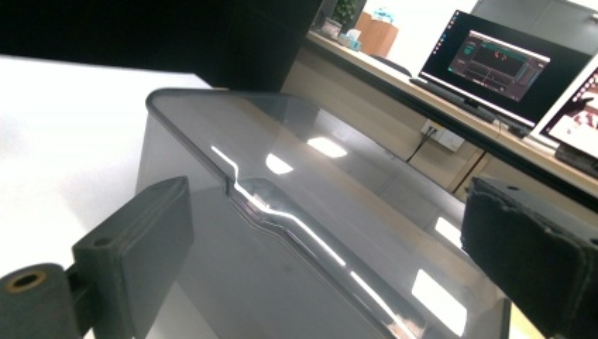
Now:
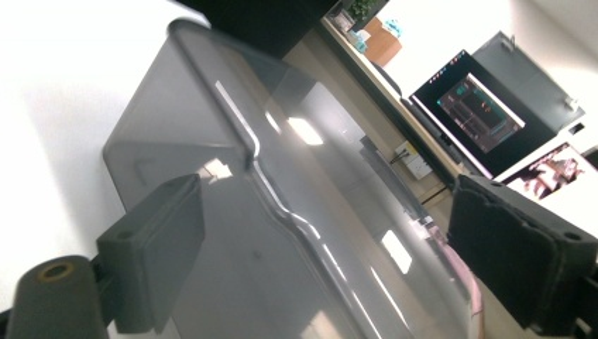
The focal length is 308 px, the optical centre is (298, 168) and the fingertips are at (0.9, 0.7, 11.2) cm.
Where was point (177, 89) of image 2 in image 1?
[168, 150]
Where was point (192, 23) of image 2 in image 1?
[168, 90]
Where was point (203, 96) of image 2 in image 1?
[188, 149]
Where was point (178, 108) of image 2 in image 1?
[173, 164]
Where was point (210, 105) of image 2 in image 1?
[195, 154]
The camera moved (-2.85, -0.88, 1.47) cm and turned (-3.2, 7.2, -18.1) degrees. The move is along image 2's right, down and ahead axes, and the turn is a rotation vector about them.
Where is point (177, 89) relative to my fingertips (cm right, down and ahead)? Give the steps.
In image 1: (168, 150)
Lens distortion: small
Without the rotation = (168, 150) rotated by (3.2, -7.2, 18.1) degrees = (135, 82)
Disparity in x = 135 - 177 = -42 px
Pixels from centre = 135 - 298 = -163 px
Depth = (focal length * move right - pixels from centre * move ahead) / disparity = (308 * (-2.85) - (-163) * 1.47) / (-42) = (-877.8 - (-239.61)) / (-42) = -638.19 / (-42) = 15.2 cm
Right of the camera = (x - centre x) * depth / focal length = (177 - 298) * 15.2 / 308 = -6.0 cm
Down from the camera = (y - centre y) * depth / focal length = (89 - 168) * 15.2 / 308 = -3.9 cm
From the fingertips = (right, down, depth) - fingertips = (-6.0, -3.9, 15.2) - (0.9, 0.7, 11.2) = (-6.9, -4.6, 4.0) cm
If I closed now, would that point be between the fingertips? no
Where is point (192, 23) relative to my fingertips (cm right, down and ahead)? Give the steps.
In image 1: (168, 90)
Lens distortion: small
Without the rotation = (168, 90) rotated by (3.2, -7.2, 18.1) degrees = (154, 20)
Disparity in x = 154 - 192 = -38 px
Pixels from centre = 154 - 298 = -144 px
Depth = (focal length * move right - pixels from centre * move ahead) / disparity = (308 * (-2.85) - (-144) * 1.47) / (-38) = (-877.8 - (-211.68)) / (-38) = -666.12 / (-38) = 17.5 cm
Right of the camera = (x - centre x) * depth / focal length = (192 - 298) * 17.5 / 308 = -6.0 cm
Down from the camera = (y - centre y) * depth / focal length = (23 - 168) * 17.5 / 308 = -8.2 cm
From the fingertips = (right, down, depth) - fingertips = (-6.0, -8.2, 17.5) - (0.9, 0.7, 11.2) = (-6.9, -8.9, 6.3) cm
If I closed now, would that point be between the fingertips? no
